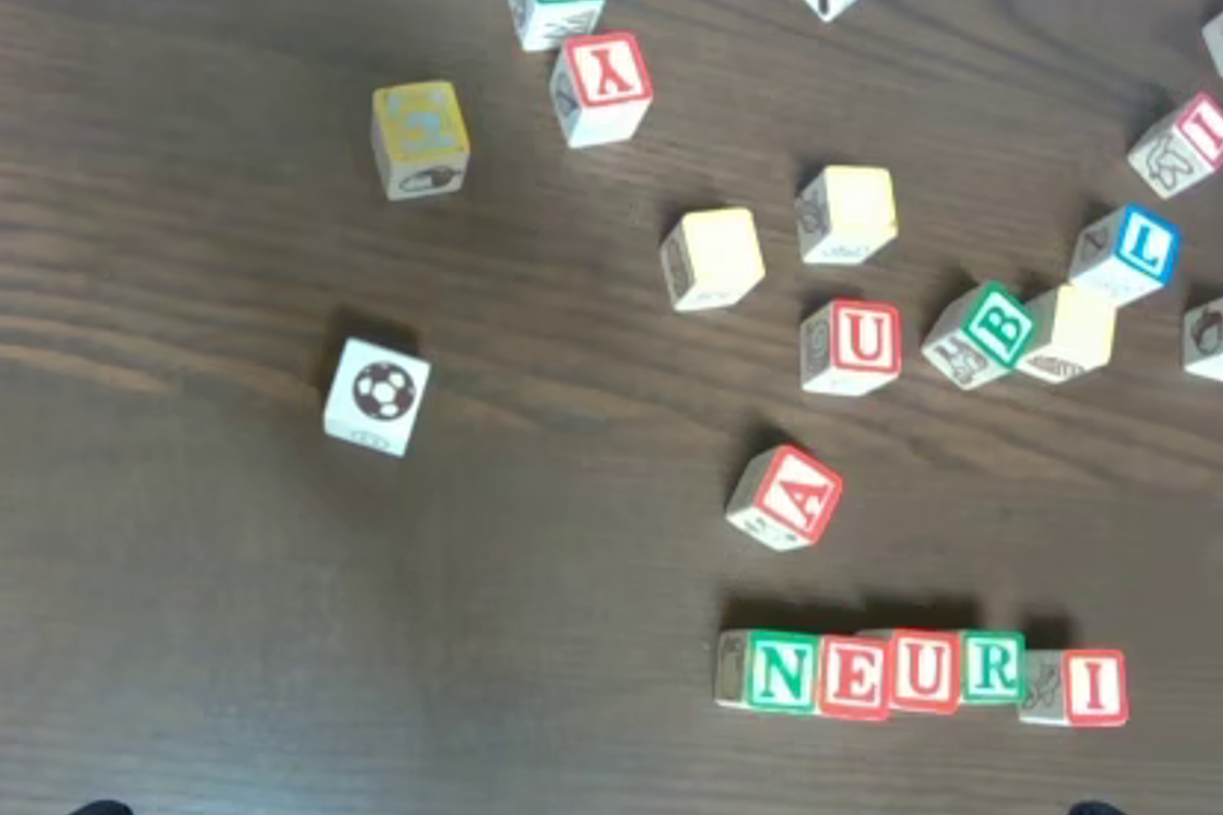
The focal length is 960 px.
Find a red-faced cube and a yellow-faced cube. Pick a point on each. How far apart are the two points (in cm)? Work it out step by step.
Red-faced cube: pixel (855, 329), depth ≈ 38.7 cm
Yellow-faced cube: pixel (710, 252), depth ≈ 37.5 cm
Offset across the image ≈ 6.6 cm
Depth offset = 38.7 − 37.5 = 1.2 cm
Total distance = √(offset across the image² + depth offset²) = √(6.6² + 1.2²) = 6.7 cm
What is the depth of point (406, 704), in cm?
35.2
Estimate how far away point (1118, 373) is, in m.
0.454
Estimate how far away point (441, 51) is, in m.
0.391
